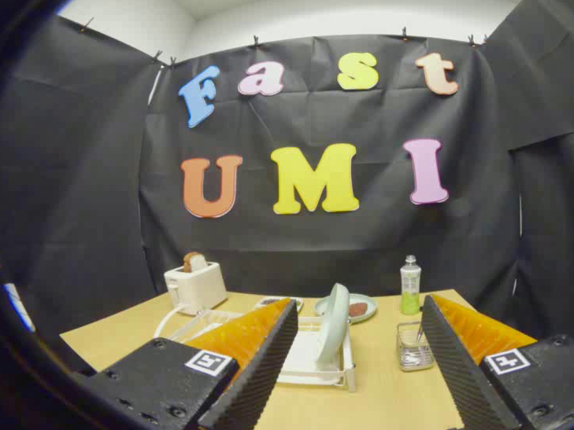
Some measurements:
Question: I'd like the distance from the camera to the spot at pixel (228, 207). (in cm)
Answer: Maybe 107.4 centimetres.

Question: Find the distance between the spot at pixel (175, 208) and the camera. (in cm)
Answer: Around 112.4 centimetres.

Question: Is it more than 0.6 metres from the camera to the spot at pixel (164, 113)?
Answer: yes

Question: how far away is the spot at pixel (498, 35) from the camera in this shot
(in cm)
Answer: Somewhere near 55.6 centimetres.

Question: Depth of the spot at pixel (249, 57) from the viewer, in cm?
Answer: Roughly 107.1 centimetres from the viewpoint.

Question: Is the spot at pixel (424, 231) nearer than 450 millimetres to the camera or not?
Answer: no

